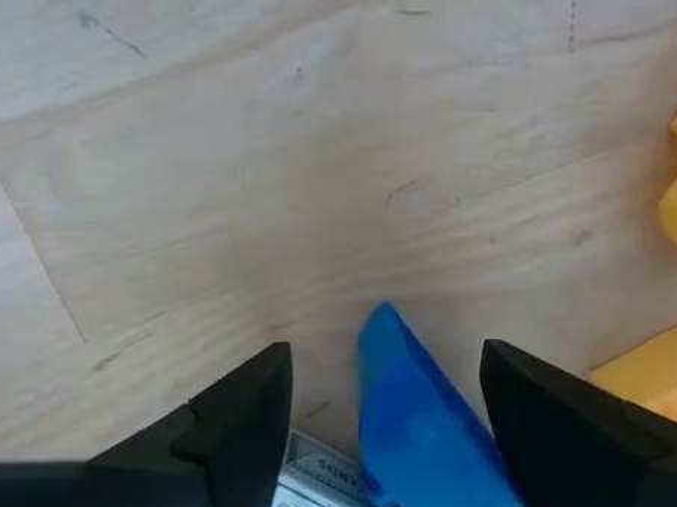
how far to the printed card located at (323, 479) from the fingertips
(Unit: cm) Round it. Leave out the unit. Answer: 3
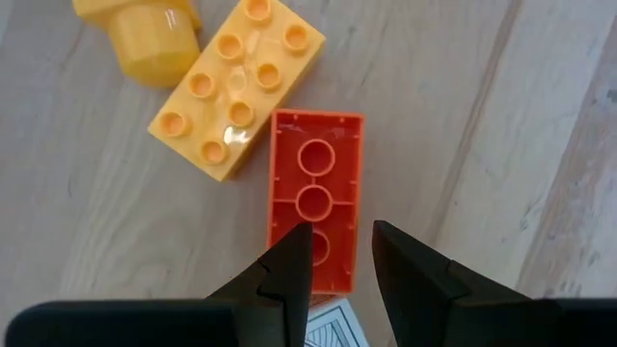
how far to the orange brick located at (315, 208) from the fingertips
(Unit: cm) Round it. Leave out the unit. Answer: 1
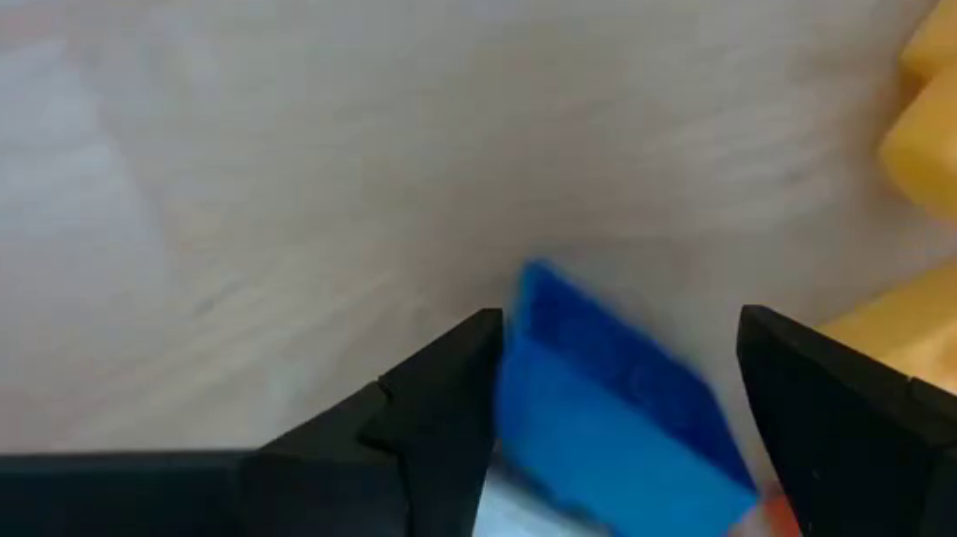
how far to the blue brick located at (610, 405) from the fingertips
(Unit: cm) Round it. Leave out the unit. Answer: 2
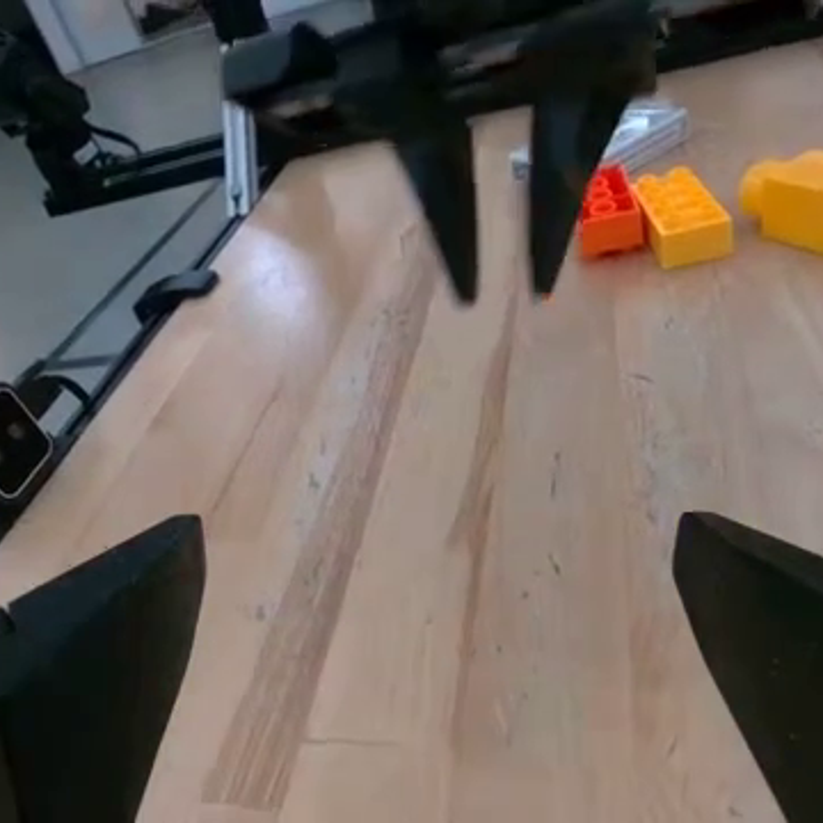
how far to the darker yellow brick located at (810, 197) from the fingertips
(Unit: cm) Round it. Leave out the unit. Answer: 30
